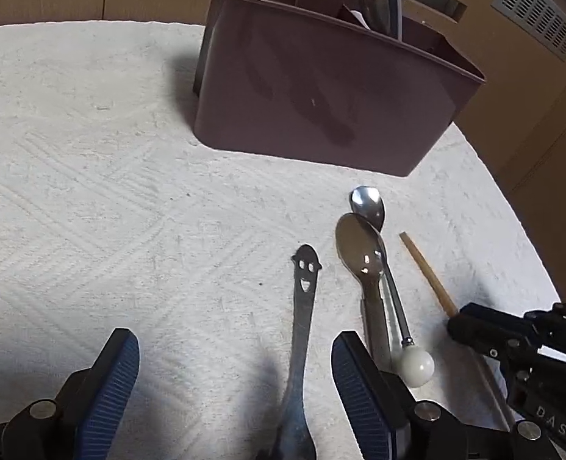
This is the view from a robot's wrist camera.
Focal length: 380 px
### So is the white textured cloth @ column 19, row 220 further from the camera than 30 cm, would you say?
Nope.

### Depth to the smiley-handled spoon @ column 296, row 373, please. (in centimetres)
~16.6 cm.

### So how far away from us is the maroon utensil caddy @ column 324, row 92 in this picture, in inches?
~8.3 in.

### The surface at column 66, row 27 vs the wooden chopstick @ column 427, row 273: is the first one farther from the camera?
Yep.

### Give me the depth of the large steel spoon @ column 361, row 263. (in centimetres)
~21.8 cm.

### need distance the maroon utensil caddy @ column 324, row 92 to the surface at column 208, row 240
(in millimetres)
~109 mm.

